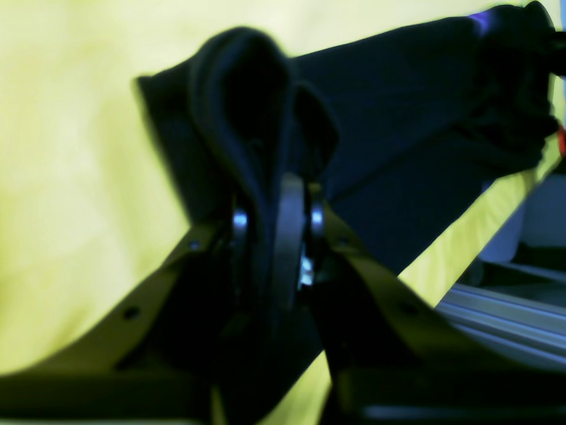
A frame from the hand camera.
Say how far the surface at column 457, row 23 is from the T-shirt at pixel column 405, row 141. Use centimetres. About 15.7 centimetres
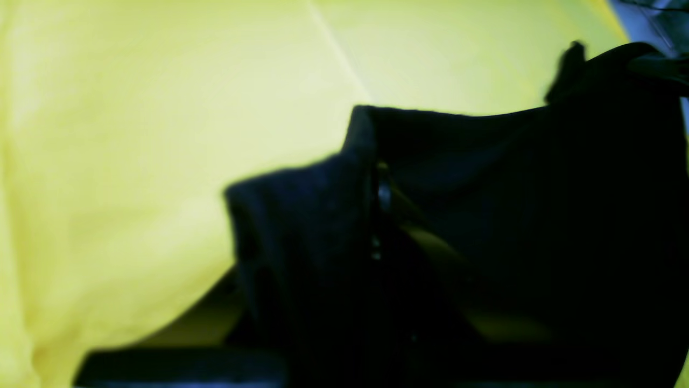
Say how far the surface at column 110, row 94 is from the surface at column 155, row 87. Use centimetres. About 2.3 centimetres
